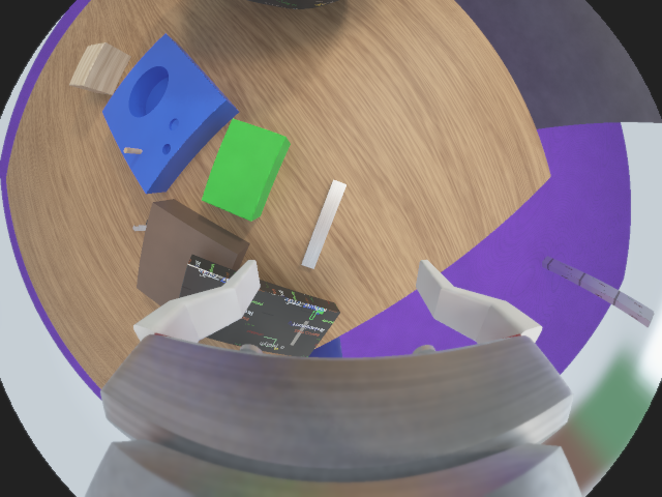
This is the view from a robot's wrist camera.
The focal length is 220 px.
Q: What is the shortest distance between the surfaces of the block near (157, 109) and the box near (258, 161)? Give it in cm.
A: ~1.5 centimeters
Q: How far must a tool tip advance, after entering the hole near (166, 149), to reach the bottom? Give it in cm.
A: ~0.7 centimeters
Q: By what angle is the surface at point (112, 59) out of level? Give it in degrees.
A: ~90 degrees
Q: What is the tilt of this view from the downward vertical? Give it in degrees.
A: ~16 degrees
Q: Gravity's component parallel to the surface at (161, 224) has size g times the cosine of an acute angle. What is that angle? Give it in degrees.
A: ~90 degrees
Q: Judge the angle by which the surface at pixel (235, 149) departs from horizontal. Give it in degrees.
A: ~0 degrees
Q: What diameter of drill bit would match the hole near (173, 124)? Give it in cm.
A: ~1.0 centimeters
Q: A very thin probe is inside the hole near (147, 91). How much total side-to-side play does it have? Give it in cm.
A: ~5.1 centimeters
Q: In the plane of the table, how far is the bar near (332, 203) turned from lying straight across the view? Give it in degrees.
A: ~69 degrees
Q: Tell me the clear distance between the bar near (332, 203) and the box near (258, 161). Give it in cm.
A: ~4.4 centimeters
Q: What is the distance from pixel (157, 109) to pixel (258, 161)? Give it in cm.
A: ~11.1 centimeters
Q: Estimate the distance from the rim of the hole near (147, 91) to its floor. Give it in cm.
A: ~2.7 centimeters
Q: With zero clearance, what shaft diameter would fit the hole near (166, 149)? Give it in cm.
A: ~0.9 centimeters
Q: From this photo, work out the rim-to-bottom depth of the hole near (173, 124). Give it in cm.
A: ~0.4 centimeters
